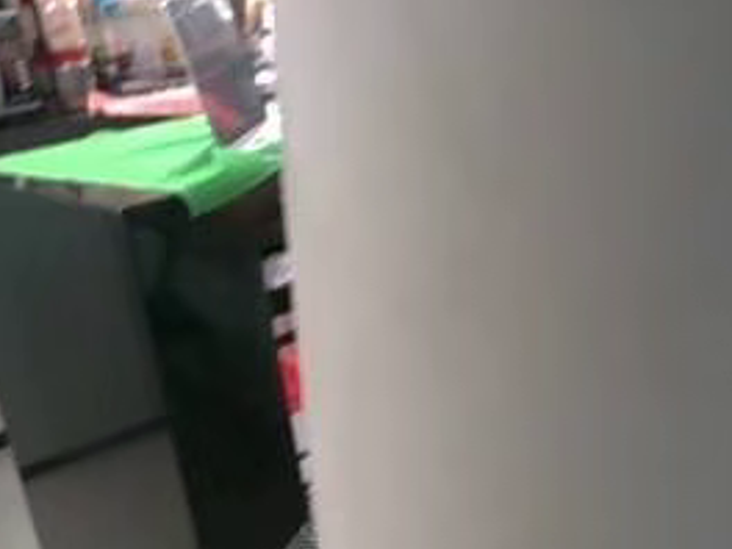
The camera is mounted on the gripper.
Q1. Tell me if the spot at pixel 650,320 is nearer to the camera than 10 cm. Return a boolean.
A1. true

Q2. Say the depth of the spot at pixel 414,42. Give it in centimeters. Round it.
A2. 5

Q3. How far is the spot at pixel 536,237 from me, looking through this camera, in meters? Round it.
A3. 0.05

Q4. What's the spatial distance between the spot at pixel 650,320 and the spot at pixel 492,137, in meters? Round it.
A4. 0.01

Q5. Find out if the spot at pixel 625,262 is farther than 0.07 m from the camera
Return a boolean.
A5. false

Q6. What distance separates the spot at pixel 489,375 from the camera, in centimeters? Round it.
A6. 5

